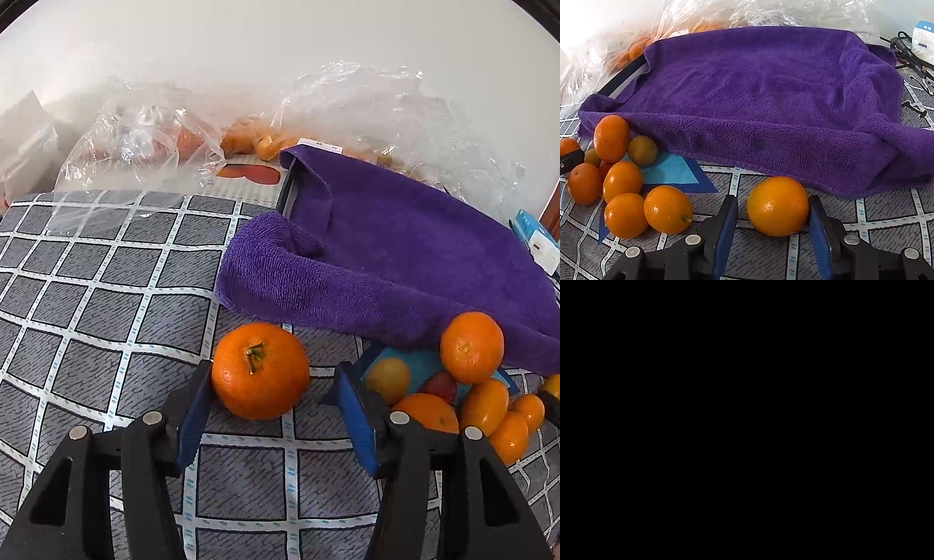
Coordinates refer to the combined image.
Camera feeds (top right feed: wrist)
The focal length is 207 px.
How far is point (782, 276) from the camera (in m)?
0.097
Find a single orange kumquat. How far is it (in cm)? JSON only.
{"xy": [777, 205], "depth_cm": 10.0}
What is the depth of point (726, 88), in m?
0.210
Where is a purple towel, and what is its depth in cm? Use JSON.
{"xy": [767, 101], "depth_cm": 18.6}
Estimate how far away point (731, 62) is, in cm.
25.5
